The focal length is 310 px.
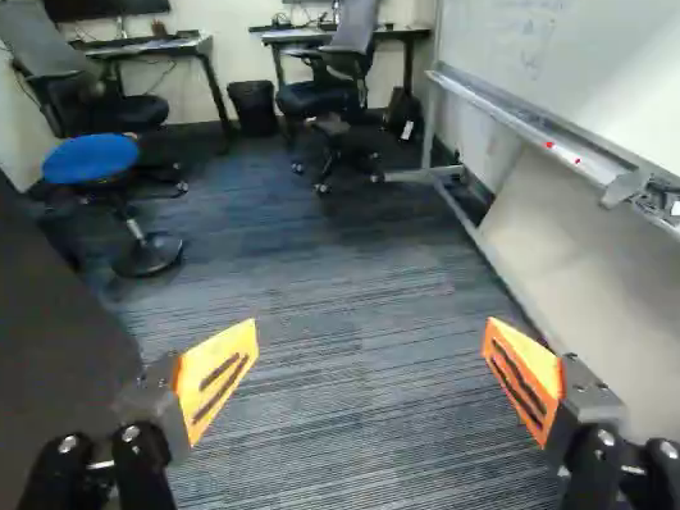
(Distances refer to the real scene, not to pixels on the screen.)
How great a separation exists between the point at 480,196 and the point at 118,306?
1922 millimetres

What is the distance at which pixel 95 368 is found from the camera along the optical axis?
884mm

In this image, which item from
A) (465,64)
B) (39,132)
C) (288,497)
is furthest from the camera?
(39,132)

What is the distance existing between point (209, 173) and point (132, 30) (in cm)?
127.5

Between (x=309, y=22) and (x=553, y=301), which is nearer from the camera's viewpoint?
(x=553, y=301)

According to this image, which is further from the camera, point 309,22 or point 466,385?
point 309,22

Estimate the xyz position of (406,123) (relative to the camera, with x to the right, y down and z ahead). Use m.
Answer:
(0.539, -1.060, 2.427)

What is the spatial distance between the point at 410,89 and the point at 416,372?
2.578m

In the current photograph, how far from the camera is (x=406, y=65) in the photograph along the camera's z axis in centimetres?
262.1

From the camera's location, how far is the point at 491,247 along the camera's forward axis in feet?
4.403

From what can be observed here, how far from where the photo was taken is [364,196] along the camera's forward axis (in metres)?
1.892

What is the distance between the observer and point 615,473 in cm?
8.5

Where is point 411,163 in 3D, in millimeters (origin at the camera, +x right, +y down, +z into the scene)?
(528, -673, 2206)

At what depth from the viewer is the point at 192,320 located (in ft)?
4.173

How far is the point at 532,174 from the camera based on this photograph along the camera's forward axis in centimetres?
114.4

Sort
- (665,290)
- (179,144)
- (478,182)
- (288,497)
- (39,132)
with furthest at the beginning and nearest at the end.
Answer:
(179,144), (39,132), (478,182), (288,497), (665,290)

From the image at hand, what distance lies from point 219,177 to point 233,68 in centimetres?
110.3

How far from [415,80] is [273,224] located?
6.215 ft

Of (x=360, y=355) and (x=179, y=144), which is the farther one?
(x=179, y=144)

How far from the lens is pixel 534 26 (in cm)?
84.0

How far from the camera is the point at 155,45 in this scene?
6.895 ft

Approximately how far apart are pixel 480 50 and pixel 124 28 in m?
2.630

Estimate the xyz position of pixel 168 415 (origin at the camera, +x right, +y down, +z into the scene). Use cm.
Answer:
(-6.3, 5.9, 11.6)
